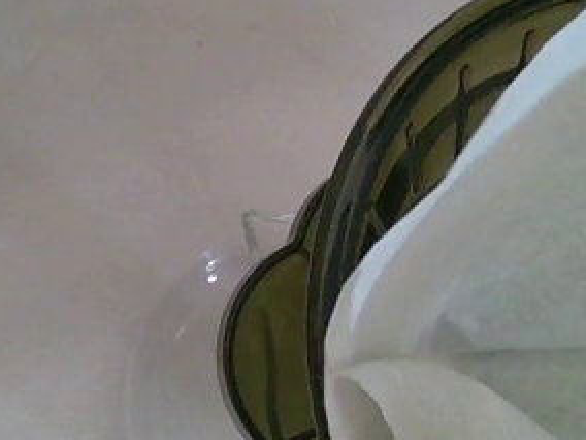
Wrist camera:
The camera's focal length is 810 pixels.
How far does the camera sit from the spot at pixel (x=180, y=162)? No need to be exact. About 29 centimetres.
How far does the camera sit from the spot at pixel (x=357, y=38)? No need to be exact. About 32 centimetres.
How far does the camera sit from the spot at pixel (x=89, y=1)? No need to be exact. About 29 centimetres.
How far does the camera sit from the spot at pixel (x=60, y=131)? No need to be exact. About 28 centimetres.
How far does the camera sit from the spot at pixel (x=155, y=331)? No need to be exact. About 27 centimetres.
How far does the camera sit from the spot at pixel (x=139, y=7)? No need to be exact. About 30 centimetres.
